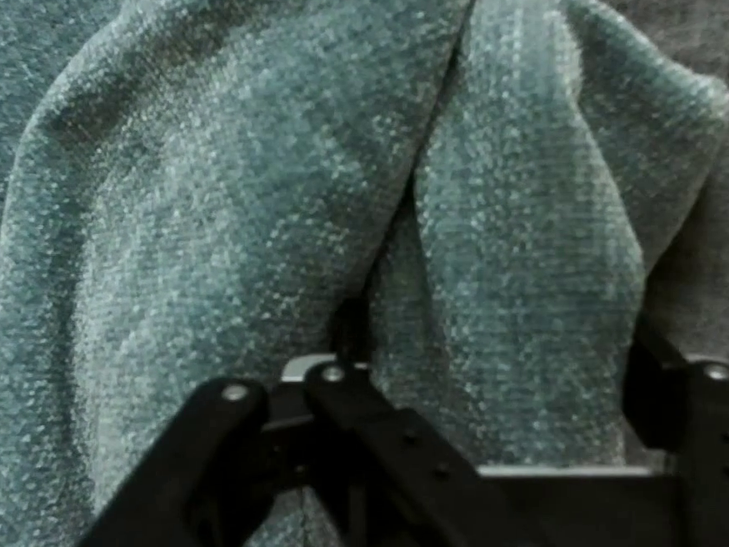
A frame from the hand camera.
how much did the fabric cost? Can't tell from a photo.
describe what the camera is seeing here A close-up of crumpled blue-green fabric on a grey surface, with parts of a black gripper at the bottom of the frame.
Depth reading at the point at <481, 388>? Roughly 5.6in
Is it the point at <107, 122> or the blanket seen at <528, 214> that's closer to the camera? The blanket seen at <528, 214>
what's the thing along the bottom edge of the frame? It's a black mechanical gripper with metal screws.
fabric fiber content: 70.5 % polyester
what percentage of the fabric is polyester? The fabric is 70.5 % polyester.
